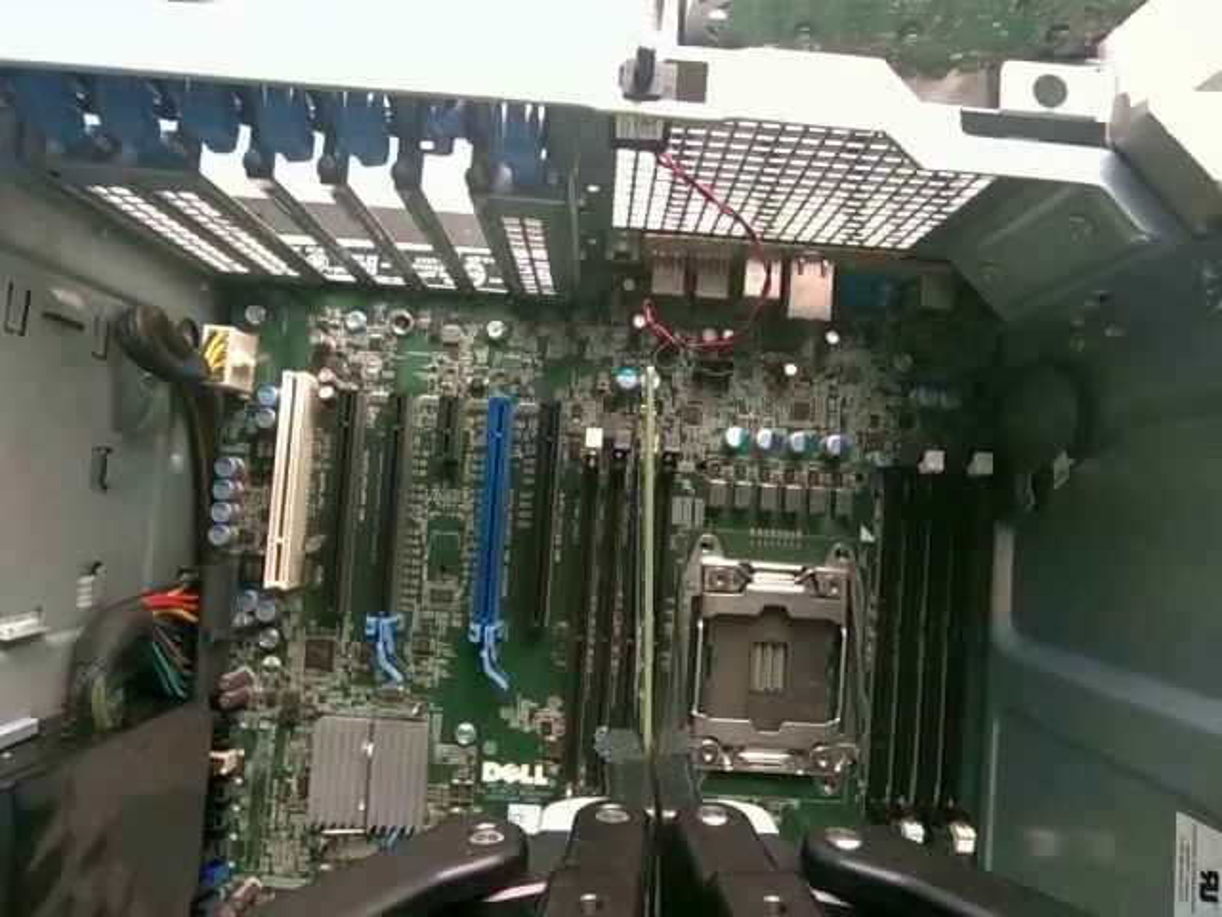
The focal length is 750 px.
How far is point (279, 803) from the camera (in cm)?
30.1
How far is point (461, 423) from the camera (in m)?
0.307
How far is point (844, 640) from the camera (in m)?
0.304
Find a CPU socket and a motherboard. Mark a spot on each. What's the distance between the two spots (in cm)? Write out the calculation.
CPU socket: pixel (774, 654), depth ≈ 30.6 cm
Motherboard: pixel (461, 600), depth ≈ 30.7 cm
Gap in the image plane ≈ 13.0 cm
Depth gap = 30.7 − 30.6 = 0.1 cm
Distance = √(gap in the image plane² + depth gap²) = √(13.0² + 0.1²) = 13.0 cm
